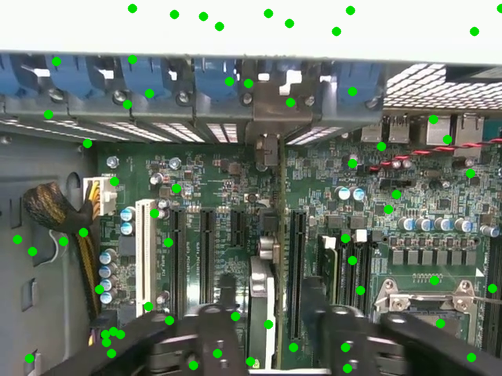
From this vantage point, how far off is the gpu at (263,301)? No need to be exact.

15 cm

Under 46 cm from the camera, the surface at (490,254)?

yes

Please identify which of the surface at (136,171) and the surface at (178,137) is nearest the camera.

the surface at (178,137)

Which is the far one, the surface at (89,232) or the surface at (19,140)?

the surface at (89,232)

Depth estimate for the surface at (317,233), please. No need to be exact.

21 cm

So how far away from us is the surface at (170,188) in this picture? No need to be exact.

21 cm

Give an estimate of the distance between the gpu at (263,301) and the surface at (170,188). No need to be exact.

10 cm

